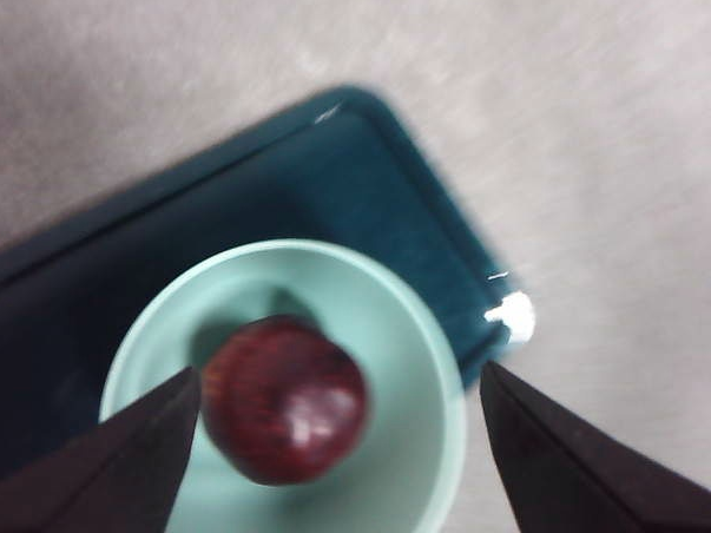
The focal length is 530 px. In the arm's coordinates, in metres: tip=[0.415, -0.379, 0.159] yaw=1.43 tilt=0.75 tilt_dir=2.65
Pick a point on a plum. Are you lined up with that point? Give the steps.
Plum: at (284, 397)
Where the gripper would land if it went straight down: (290, 397)
Error right in the picture ≈ -0.002 m
Error up in the picture ≈ 0.000 m
Picture right, in the arm's axes = (cos(yaw), sin(yaw)) = (cos(1.43), sin(1.43)) = (0.140, 0.990)
Picture up, in the arm's axes = (-sin(yaw), cos(yaw)) = (-0.990, 0.140)
Move = error right × picture right + error up × picture up = -0.002 × (0.140, 0.990) + 0.000 × (-0.990, 0.140) = (0.000, -0.002) m
New position = tip + move = (0.415, -0.379) + (0.000, -0.002) = (0.415, -0.381) m
Length of the move = √(0.000² + (-0.002)²) = 0.002 m
Lined up (within 0.02 m)? 0.002 < 0.02, so yes
